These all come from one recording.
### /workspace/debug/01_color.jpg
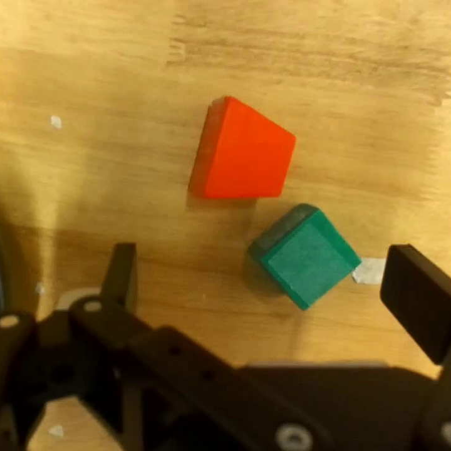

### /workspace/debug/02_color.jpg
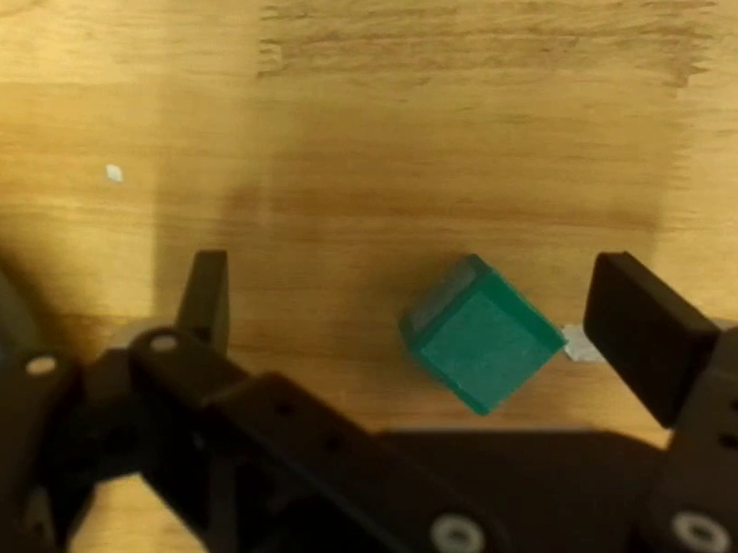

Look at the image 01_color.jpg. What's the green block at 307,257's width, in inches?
1.4
